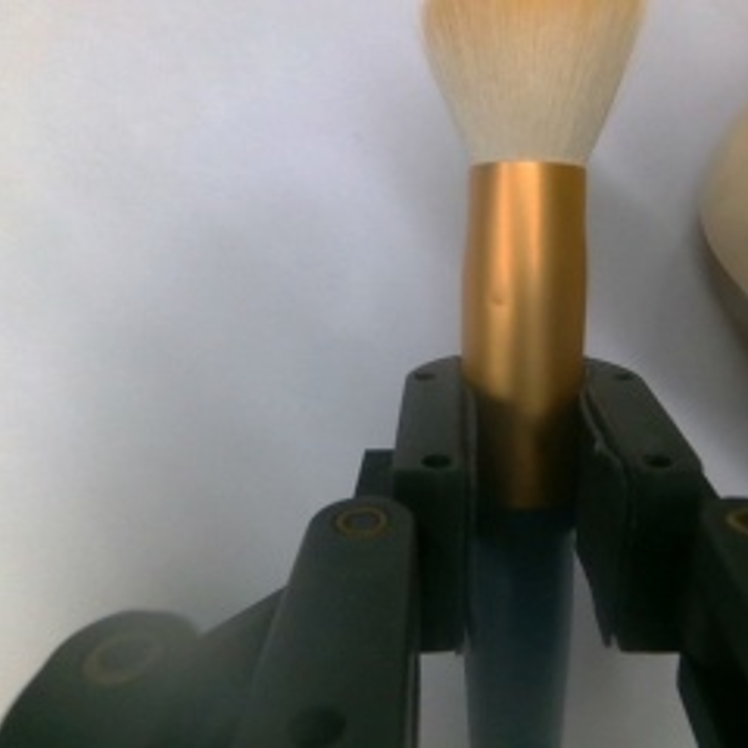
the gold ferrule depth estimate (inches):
3.0
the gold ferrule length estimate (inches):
1.6
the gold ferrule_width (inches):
0.6
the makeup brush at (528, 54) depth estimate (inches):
3.1
